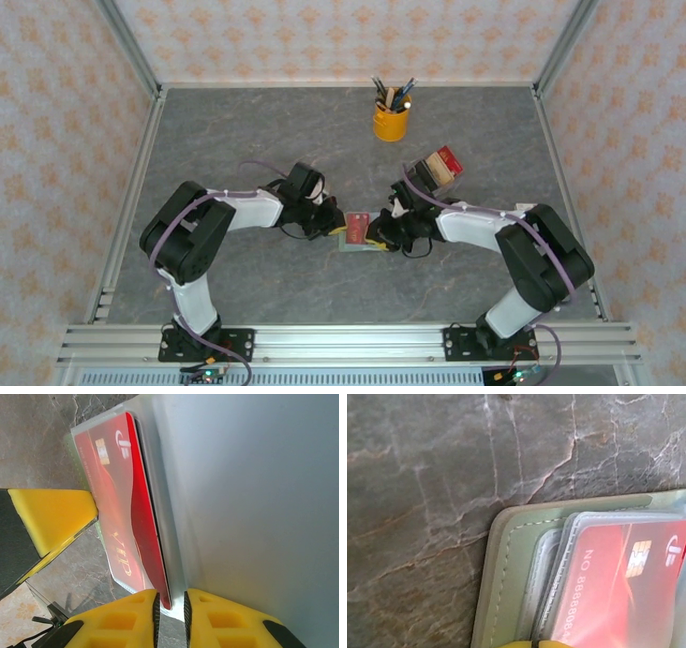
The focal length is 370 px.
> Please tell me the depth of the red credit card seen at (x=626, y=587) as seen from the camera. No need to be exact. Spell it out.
one hundred five millimetres
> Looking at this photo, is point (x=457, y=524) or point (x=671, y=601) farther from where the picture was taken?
point (x=671, y=601)
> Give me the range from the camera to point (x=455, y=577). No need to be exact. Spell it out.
seventy-three millimetres
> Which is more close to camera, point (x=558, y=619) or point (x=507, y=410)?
point (x=507, y=410)
